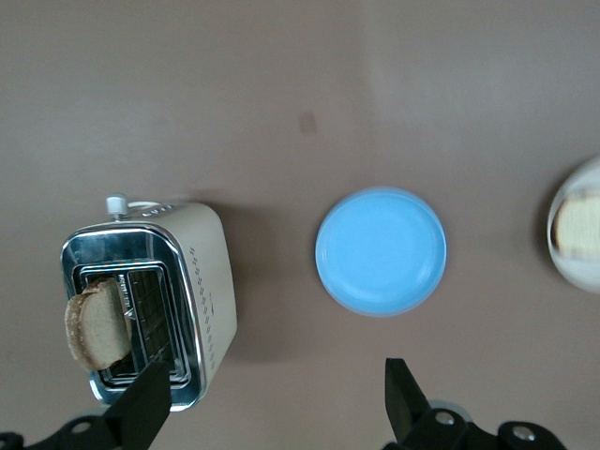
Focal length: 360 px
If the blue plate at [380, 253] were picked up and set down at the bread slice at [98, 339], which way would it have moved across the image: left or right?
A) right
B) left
B) left
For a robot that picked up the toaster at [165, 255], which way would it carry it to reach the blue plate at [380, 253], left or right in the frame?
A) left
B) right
B) right
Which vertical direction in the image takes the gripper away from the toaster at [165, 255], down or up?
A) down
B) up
A) down
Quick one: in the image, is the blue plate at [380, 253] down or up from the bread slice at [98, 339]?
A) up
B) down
A) up
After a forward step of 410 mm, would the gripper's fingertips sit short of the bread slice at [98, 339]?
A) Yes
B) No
B) No
